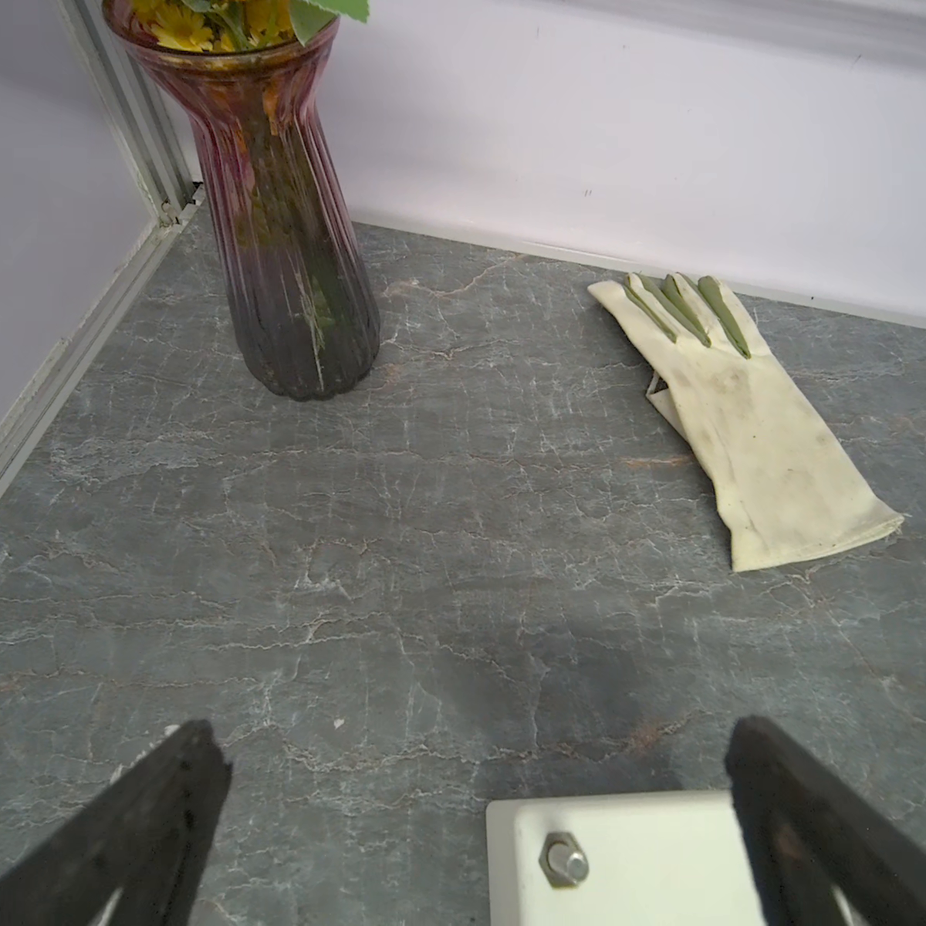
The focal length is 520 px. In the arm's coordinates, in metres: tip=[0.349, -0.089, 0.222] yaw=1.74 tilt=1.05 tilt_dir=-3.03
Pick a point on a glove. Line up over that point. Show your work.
Glove: at (799, 506)
Going straight down, the gripper lands at: (425, 796)
Offset right in the picture ≈ 0.254 m
Offset up in the picture ≈ 0.159 m
Picture right, in the arm's axes = (cos(yaw), sin(yaw)) = (cos(1.74), sin(1.74)) = (-0.168, 0.986)
Picture up, in the arm's axes = (-sin(yaw), cos(yaw)) = (-0.986, -0.168)
Move = offset right * picture right + offset up * picture up = 0.254 * (-0.168, 0.986) + 0.159 * (-0.986, -0.168) = (-0.199, 0.224) m
New position = tip + move = (0.349, -0.089) + (-0.199, 0.224) = (0.150, 0.135) m
Length of the move = sqrt((-0.199)^2 + 0.224^2) = 0.300 m
Lined up before moving (within 0.02 m)? 0.300 >= 0.02, so no
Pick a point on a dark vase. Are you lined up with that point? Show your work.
Dark vase: at (305, 316)
Going straight down, the gripper lands at: (425, 796)
Offset right in the picture ≈ -0.088 m
Offset up in the picture ≈ 0.244 m
Picture right, in the arm's axes = (cos(yaw), sin(yaw)) = (cos(1.74), sin(1.74)) = (-0.168, 0.986)
Picture up, in the arm's axes = (-sin(yaw), cos(yaw)) = (-0.986, -0.168)
Move = offset right * picture right + offset up * picture up = -0.088 * (-0.168, 0.986) + 0.244 * (-0.986, -0.168) = (-0.226, -0.128) m
New position = tip + move = (0.349, -0.089) + (-0.226, -0.128) = (0.123, -0.217) m
Length of the move = sqrt((-0.226)^2 + (-0.128)^2) = 0.260 m
Lined up (within 0.02 m)? 0.260 >= 0.02, so no
